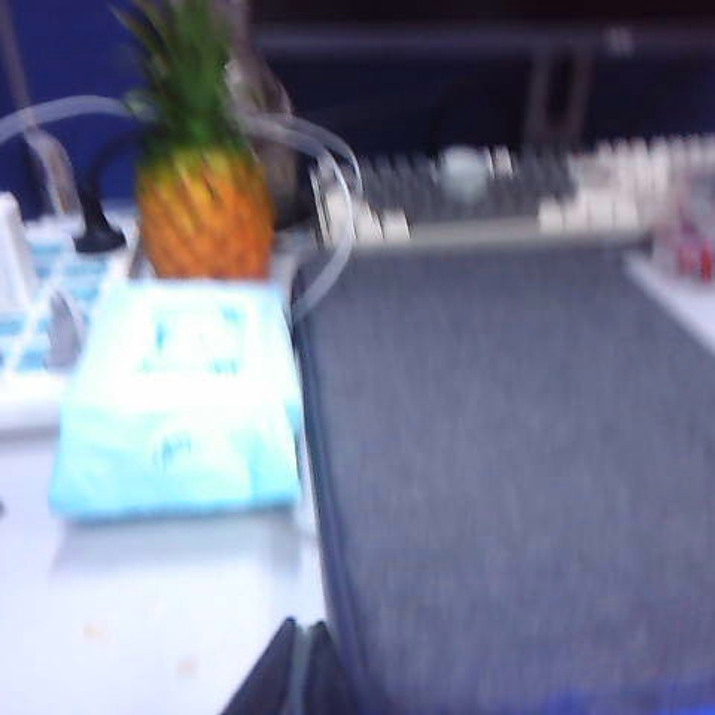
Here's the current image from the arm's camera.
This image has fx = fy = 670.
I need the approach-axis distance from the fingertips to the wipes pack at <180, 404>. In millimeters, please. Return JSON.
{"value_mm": 218}
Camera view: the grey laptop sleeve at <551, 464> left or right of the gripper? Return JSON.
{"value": "right"}
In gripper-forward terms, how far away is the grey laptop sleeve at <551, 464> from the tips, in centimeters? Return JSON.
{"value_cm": 21.3}
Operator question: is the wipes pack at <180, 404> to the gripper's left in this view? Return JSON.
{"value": true}
